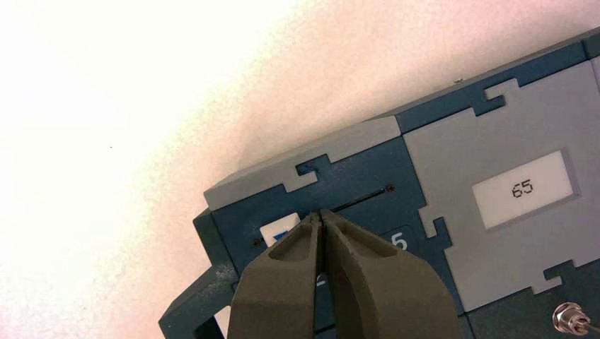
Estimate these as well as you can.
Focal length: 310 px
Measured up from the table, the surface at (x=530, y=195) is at 8.6 centimeters.
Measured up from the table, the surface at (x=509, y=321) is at 8.7 centimeters.
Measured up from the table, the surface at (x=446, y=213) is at 8.7 centimeters.
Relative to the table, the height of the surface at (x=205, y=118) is 0.0 centimeters.
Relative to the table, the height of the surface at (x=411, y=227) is 8.7 centimeters.
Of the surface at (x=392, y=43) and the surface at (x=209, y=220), the surface at (x=209, y=220) is higher.
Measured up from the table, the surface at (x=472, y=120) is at 8.7 centimeters.
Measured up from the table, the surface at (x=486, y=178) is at 8.7 centimeters.
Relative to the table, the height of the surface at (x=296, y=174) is 8.8 centimeters.
